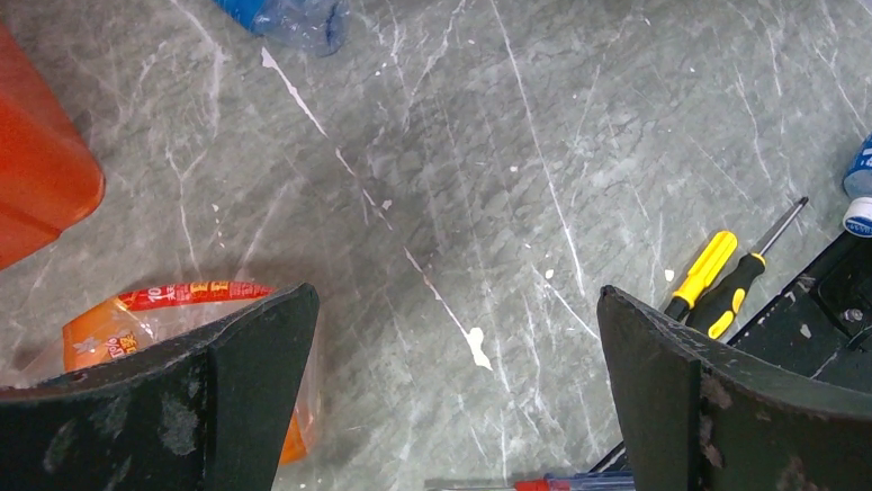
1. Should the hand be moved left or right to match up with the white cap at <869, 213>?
Pretty sure it's right.
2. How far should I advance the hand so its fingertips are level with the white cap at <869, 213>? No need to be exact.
0.20 meters ahead.
